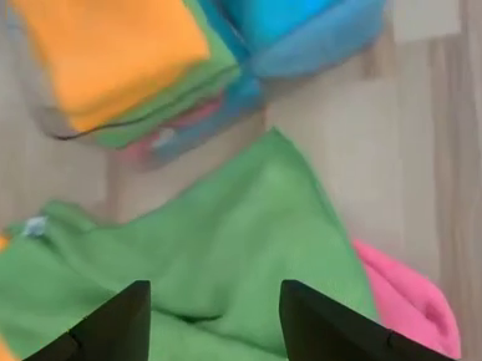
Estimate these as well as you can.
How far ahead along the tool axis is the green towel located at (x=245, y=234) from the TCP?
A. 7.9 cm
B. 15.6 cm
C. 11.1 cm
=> B
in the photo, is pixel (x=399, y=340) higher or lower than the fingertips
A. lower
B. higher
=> A
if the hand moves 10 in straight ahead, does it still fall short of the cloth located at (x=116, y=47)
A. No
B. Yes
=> A
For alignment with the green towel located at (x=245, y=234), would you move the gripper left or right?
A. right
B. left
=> A
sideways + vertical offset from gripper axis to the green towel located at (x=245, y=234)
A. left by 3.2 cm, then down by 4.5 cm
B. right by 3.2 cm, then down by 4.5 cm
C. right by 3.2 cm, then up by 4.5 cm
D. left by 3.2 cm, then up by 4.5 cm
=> B
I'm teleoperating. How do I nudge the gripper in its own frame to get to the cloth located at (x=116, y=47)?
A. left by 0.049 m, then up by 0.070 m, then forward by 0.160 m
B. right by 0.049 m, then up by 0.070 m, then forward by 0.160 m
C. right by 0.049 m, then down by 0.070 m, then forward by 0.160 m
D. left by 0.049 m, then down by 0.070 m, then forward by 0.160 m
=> A
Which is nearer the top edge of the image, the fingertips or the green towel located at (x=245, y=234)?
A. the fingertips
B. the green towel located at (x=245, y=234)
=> B
